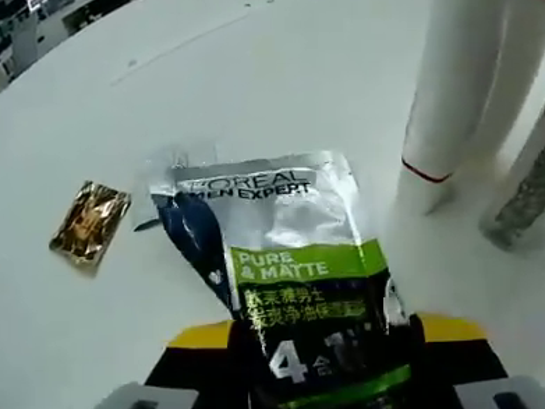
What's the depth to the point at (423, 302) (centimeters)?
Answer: Approximately 12.2 centimeters.
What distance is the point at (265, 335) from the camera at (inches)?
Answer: I'd estimate 4.3 inches.
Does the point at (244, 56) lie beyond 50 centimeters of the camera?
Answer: no
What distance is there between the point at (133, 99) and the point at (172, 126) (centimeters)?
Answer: It's about 8.8 centimeters.
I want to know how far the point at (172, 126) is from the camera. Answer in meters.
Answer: I'd say 0.230 meters.
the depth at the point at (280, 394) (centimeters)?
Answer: The depth is 9.0 centimeters.
